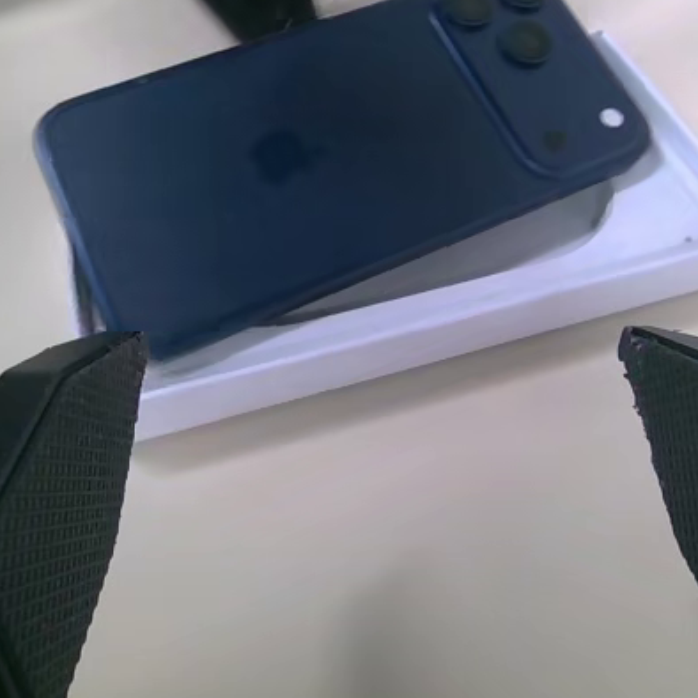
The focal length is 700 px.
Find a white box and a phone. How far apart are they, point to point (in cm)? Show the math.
White box: pixel (661, 232), depth ≈ 19.3 cm
Phone: pixel (232, 186), depth ≈ 18.1 cm
Gap in the image plane ≈ 11.8 cm
Depth gap = 19.3 - 18.1 = 1.2 cm
Total distance = √(gap in the image plane² + depth gap²) = √(11.8² + 1.2²) = 11.9 cm
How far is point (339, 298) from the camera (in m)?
0.176
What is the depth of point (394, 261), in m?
0.175
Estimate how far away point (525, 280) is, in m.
0.182
